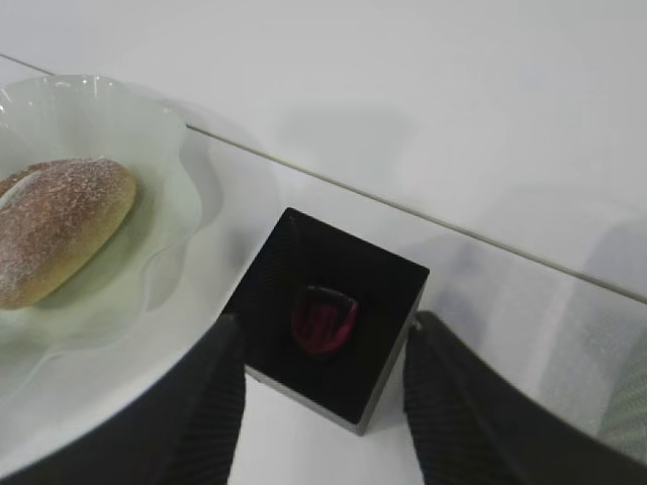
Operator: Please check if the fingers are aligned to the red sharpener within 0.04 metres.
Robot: no
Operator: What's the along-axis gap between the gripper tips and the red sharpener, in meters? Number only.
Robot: 0.147
